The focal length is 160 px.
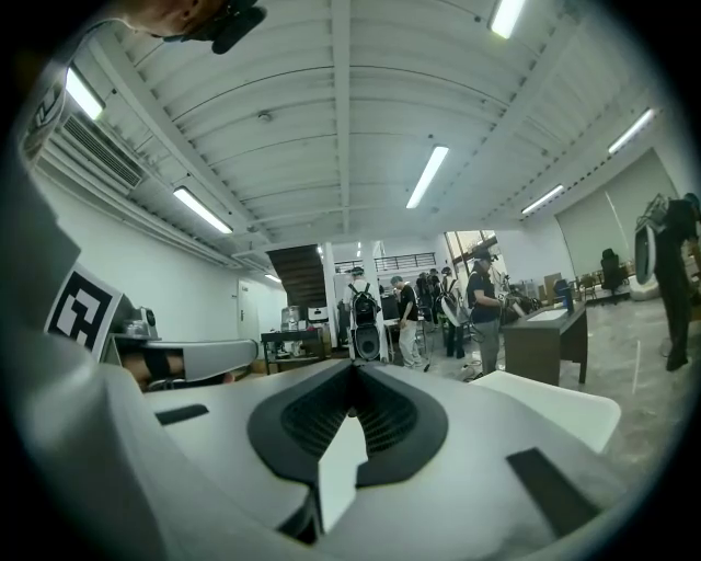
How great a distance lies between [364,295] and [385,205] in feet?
5.134

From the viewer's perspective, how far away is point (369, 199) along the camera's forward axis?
2670 mm

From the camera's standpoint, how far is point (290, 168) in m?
1.799

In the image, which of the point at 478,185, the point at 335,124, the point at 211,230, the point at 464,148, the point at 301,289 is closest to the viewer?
the point at 335,124

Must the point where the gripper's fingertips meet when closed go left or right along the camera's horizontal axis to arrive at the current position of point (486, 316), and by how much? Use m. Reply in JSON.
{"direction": "right", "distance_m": 1.388}

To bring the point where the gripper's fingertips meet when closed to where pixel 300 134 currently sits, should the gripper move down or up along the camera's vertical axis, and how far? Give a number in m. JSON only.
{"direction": "up", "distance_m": 1.543}

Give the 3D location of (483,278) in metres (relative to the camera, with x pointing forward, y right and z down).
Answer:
(1.477, 1.397, 0.026)

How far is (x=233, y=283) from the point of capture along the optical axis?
4097 mm

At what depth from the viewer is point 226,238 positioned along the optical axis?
304.5 centimetres

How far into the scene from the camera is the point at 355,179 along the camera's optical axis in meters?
2.158

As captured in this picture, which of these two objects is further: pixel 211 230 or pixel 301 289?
pixel 301 289

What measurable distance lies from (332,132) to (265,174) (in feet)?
3.328

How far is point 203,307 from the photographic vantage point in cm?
288.4

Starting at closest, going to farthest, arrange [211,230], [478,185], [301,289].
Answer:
[478,185] → [211,230] → [301,289]

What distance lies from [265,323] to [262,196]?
15.311 feet

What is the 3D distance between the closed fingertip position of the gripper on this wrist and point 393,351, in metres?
3.288

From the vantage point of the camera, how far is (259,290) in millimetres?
5249

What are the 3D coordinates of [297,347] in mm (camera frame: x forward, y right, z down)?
(2940, -1035, 1370)

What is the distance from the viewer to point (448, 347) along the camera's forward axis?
2.549m

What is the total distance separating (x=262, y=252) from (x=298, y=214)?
176.2 centimetres

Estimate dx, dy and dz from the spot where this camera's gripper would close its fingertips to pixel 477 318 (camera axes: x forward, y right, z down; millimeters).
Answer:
(1350, 1317, 384)

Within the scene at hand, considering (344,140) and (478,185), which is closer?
(344,140)

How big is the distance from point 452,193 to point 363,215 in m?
1.731

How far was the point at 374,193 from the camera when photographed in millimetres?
2513

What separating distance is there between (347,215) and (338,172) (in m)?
0.832

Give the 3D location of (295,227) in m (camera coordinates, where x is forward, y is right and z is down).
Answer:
(3.212, -1.151, -1.006)

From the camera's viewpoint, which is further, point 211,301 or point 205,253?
point 211,301
